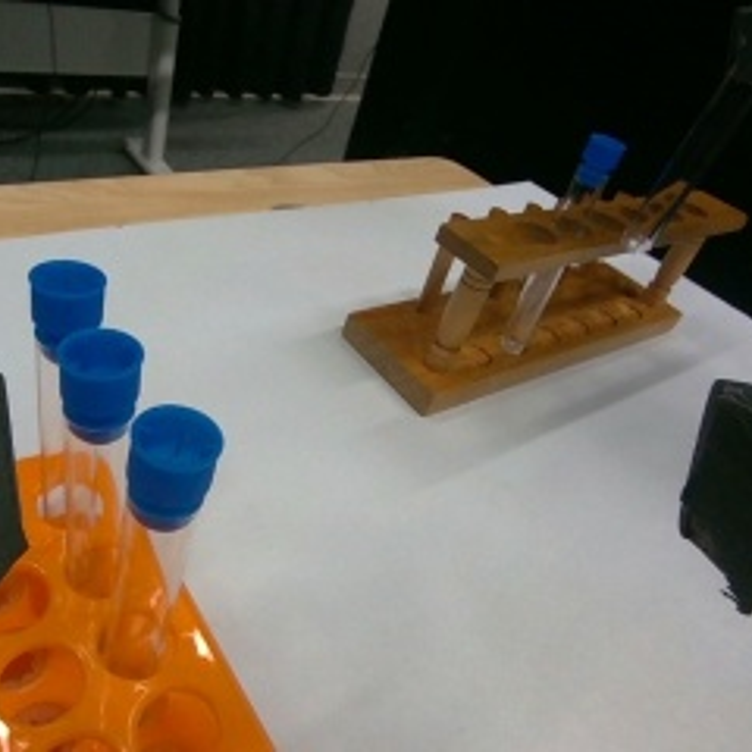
For my lab report, what is the width of the blue cap at <177, 446> (cm)?
Answer: 1.5 centimeters
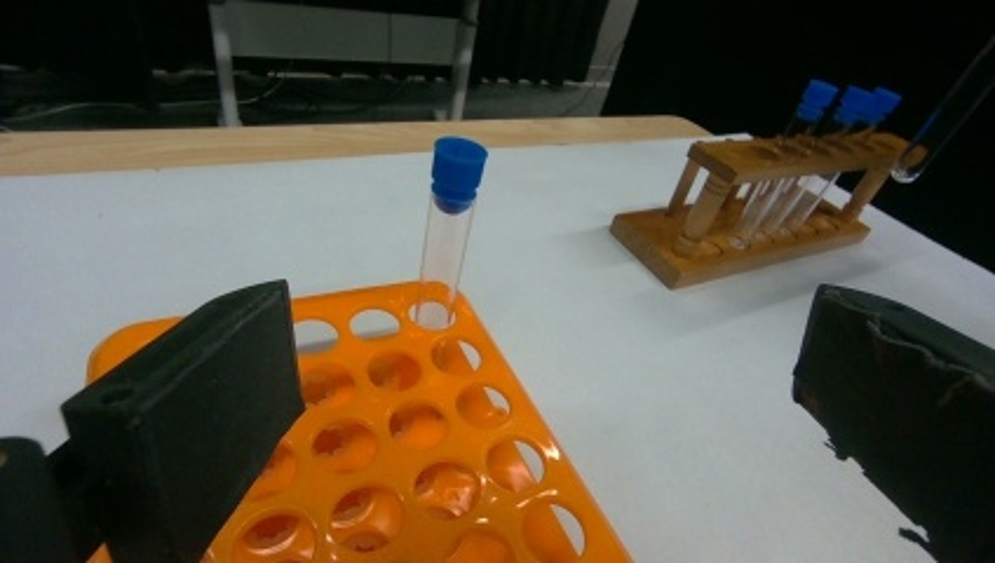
For my lab report, what is the width of the blue-capped test tube at <461, 155> (cm)?
Answer: 1.4 centimeters
